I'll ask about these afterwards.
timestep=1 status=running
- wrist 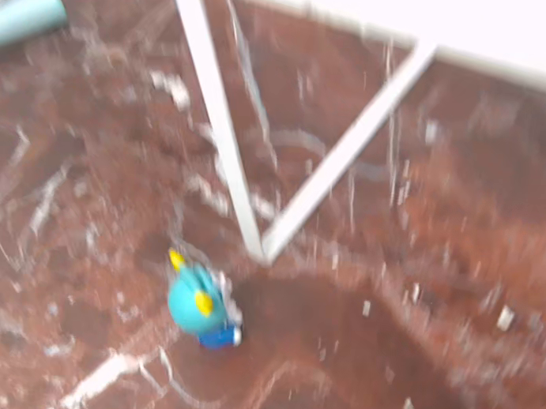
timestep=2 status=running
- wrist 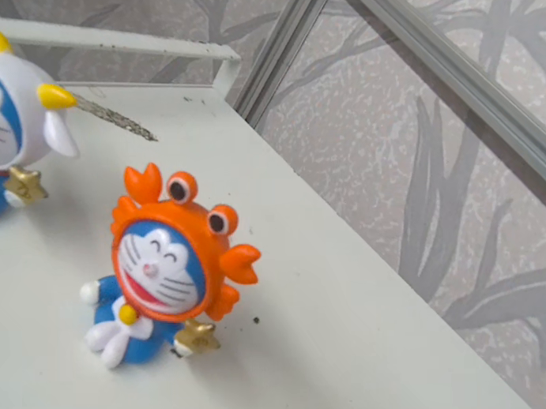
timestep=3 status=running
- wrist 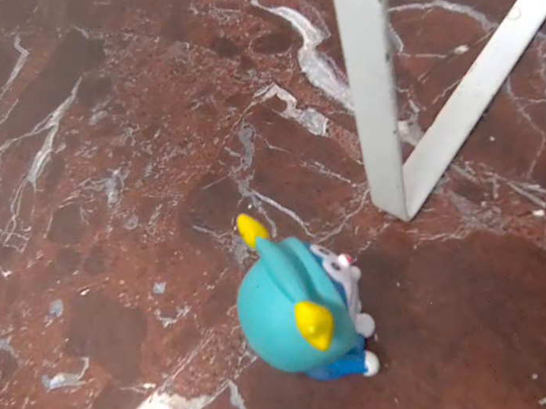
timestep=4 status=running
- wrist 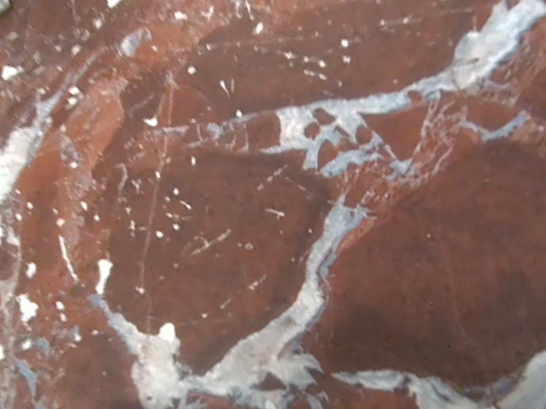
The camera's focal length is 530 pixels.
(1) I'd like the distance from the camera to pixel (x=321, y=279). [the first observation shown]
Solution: 0.279 metres
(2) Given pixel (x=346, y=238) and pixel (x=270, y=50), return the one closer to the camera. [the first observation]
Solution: pixel (x=346, y=238)
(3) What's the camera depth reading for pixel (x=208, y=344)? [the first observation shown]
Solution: 0.261 metres
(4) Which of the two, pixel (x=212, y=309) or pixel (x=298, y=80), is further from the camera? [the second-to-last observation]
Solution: pixel (x=298, y=80)
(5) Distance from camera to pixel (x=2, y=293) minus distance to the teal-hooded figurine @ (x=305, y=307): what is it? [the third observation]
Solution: 0.089 metres
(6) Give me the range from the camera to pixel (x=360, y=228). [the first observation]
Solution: 0.296 metres
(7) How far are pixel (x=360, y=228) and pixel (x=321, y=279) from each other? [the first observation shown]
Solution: 0.037 metres
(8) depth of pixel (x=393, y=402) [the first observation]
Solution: 0.234 metres
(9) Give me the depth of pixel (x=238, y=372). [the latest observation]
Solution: 0.145 metres
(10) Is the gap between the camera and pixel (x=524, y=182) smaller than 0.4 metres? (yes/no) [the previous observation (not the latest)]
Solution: yes
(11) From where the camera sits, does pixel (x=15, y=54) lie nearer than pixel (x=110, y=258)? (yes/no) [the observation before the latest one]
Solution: no
